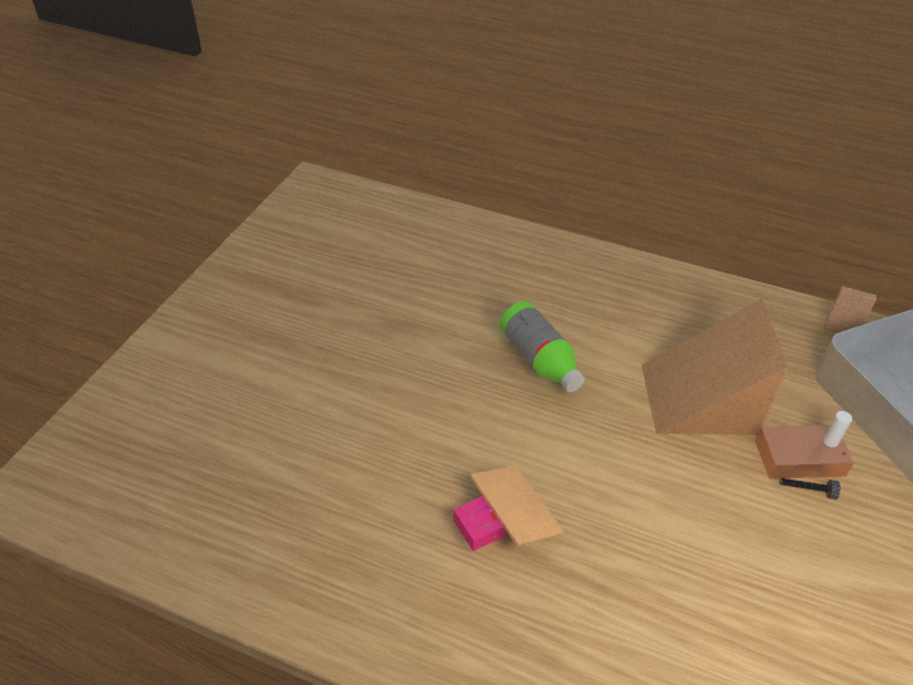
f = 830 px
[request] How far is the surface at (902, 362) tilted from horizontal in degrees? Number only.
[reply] 0
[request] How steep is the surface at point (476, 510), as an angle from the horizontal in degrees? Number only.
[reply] 0
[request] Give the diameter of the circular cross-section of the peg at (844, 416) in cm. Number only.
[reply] 2.0
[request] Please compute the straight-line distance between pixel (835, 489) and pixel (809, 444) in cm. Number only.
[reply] 6.6
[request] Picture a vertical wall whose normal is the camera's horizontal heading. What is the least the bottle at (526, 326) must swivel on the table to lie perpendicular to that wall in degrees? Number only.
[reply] 31
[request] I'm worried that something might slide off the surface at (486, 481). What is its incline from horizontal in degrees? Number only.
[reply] 21
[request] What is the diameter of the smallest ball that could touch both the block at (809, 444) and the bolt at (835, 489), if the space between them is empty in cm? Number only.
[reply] 0.8
